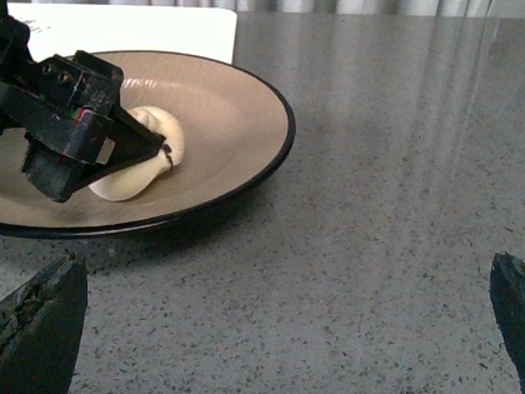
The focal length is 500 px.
Taken left-right from the claw, the plate at [239, 125] is located 8 mm to the left.
Measured along the approach axis, the fingertips are short of the plate at [239, 125] by 216 mm.
